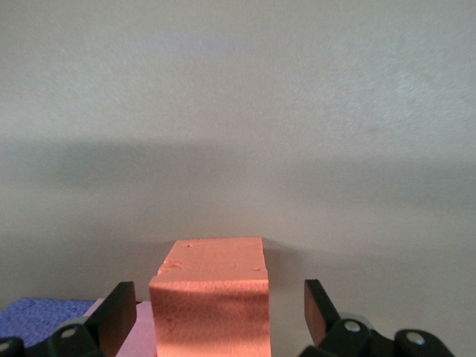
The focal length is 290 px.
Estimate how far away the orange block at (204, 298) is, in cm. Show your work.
Real size: about 5.4 cm
Endpoints: (152, 300), (268, 296)
Size in the image = sqrt((268 - 152)^2 + (300 - 296)^2) = 116 px
Distance from the camera = focal length * real size / size in the image = 290 * 5.4 / 116 = 13.5 cm
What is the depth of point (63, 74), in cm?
18.5
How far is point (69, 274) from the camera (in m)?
0.212
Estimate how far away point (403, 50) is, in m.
0.174
